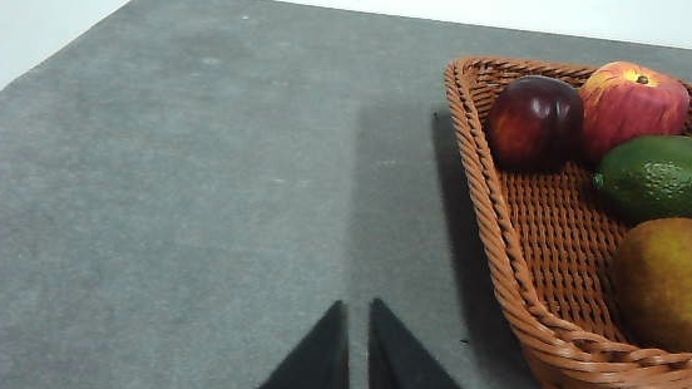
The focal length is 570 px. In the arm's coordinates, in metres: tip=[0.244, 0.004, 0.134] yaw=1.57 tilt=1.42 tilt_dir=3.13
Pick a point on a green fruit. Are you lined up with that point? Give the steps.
Green fruit: pixel (655, 176)
Spot straight below the gripper: below the image
Error right in the image ≈ 0.176 m
Error up in the image ≈ 0.198 m
Image right, in the arm's axes = (cos(yaw), sin(yaw)) = (cos(1.57), sin(1.57)) = (0.001, 1.000)
Image up, in the arm's axes = (-sin(yaw), cos(yaw)) = (-1.000, 0.001)
Move = error right · image right + error up · image up = 0.176 · (0.001, 1.000) + 0.198 · (-1.000, 0.001) = (-0.198, 0.176) m
New position = tip + move = (0.244, 0.004) + (-0.198, 0.176) = (0.046, 0.180) m
Length of the move = √((-0.198)² + 0.176²) = 0.265 m
Lined up (within 0.02 m)? 0.265 ≥ 0.02, so no
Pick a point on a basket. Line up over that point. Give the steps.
Basket: pixel (548, 239)
Spot straight below the gripper: below the image
Error right in the image ≈ 0.120 m
Error up in the image ≈ 0.186 m
Image right, in the arm's axes = (cos(yaw), sin(yaw)) = (cos(1.57), sin(1.57)) = (0.001, 1.000)
Image up, in the arm's axes = (-sin(yaw), cos(yaw)) = (-1.000, 0.001)
Move = error right · image right + error up · image up = 0.120 · (0.001, 1.000) + 0.186 · (-1.000, 0.001) = (-0.186, 0.120) m
New position = tip + move = (0.244, 0.004) + (-0.186, 0.120) = (0.058, 0.124) m
Length of the move = √((-0.186)² + 0.120²) = 0.221 m
Already lined up (within 0.02 m)? 0.221 ≥ 0.02, so no
